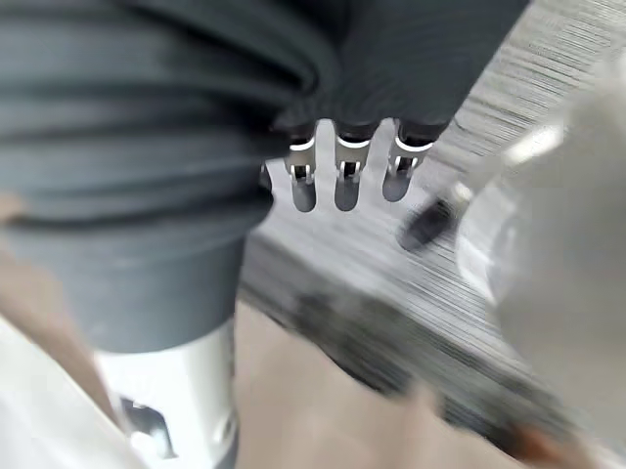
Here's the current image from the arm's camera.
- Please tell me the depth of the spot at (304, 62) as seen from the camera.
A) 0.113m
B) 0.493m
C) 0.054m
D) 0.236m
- C)
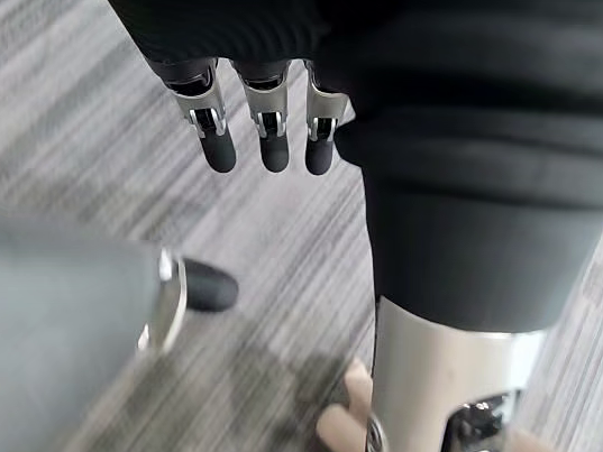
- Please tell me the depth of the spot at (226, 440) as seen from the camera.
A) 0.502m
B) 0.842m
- A)
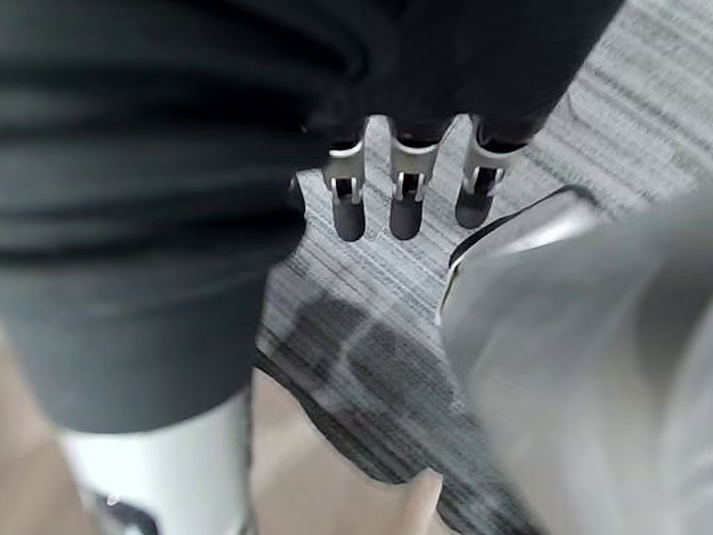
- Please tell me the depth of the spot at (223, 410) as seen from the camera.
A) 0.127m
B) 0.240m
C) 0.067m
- C)
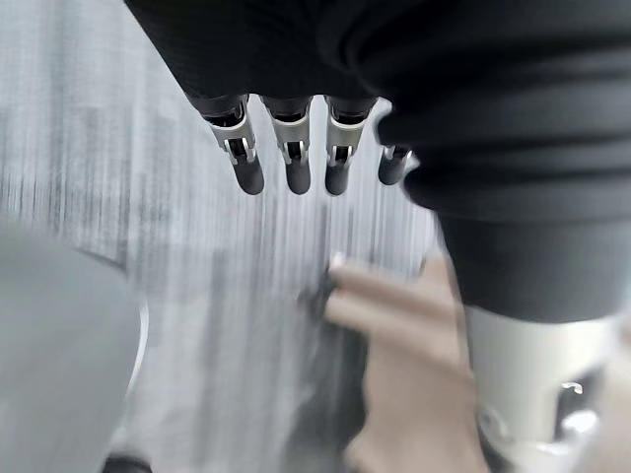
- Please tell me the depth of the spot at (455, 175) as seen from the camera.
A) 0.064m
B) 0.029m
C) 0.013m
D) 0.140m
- A)
